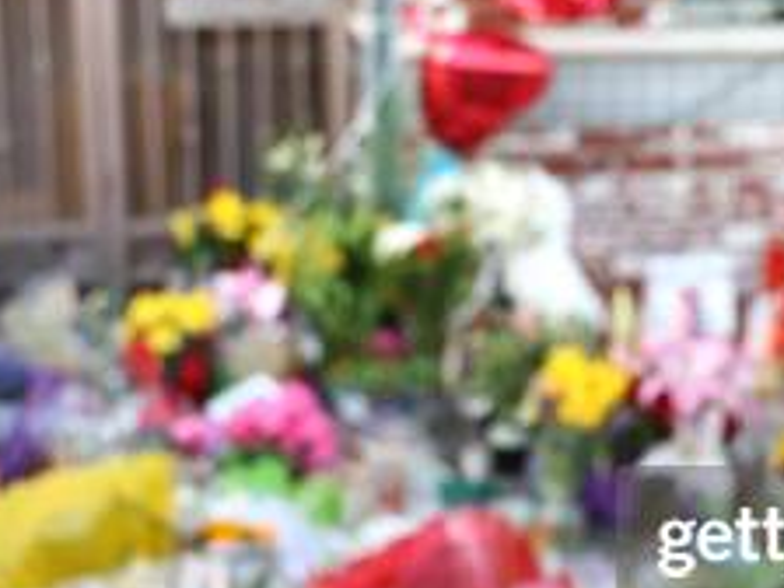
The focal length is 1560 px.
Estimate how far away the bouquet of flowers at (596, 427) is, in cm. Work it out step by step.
Edges: (537, 366), (621, 515)
Actual size ≈ 30.4 cm
Size in the image = √((621 - 537)² + (515 - 366)²) = 171 px
Depth = focal length · actual size / size in the image = 1560 · 30.4 / 171 = 277.3 cm
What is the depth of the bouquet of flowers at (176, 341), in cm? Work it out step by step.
Edges: (174, 288), (174, 409)
Actual size ≈ 25.0 cm
Size in the image = 409 - 288 = 121 px
Depth = focal length · actual size / size in the image = 1560 · 25.0 / 121 = 322.3 cm
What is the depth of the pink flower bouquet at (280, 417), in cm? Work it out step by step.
Edges: (204, 413), (339, 452)
Actual size ≈ 26.0 cm
Size in the image = √((339 - 204)² + (452 - 413)²) = 141 px
Depth = focal length · actual size / size in the image = 1560 · 26.0 / 141 = 287.7 cm
